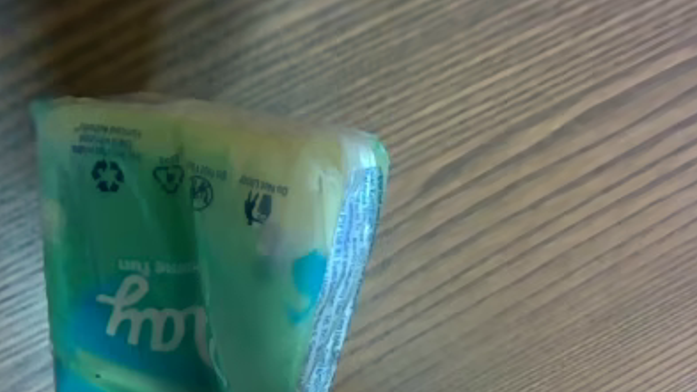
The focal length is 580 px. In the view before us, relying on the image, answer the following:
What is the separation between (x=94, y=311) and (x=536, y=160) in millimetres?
150

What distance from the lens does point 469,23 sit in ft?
0.524

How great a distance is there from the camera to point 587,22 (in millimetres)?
177

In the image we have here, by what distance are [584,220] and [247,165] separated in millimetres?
171

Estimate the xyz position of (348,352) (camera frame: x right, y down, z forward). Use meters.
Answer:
(0.000, 0.055, 0.200)

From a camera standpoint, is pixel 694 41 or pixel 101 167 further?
pixel 694 41

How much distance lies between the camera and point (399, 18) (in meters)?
0.150

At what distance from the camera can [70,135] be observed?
0.269ft

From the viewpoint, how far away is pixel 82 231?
84 millimetres

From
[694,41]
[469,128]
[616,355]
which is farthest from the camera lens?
[616,355]

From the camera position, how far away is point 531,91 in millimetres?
180

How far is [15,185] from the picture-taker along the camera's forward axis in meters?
0.127

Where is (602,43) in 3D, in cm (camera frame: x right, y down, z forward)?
(7.4, -4.4, 18.2)

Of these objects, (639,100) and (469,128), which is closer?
(469,128)

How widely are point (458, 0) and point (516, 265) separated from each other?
3.99 inches

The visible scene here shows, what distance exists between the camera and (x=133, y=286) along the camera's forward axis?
0.278ft

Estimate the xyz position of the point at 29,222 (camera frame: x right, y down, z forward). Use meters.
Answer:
(-0.078, 0.006, 0.132)

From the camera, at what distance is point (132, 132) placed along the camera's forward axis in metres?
0.082

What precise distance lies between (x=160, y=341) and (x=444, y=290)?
13.5 cm

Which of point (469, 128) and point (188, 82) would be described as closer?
point (188, 82)

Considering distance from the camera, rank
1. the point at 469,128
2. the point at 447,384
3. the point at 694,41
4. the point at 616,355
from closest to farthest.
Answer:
1. the point at 469,128
2. the point at 694,41
3. the point at 447,384
4. the point at 616,355

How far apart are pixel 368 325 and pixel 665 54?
12.7cm
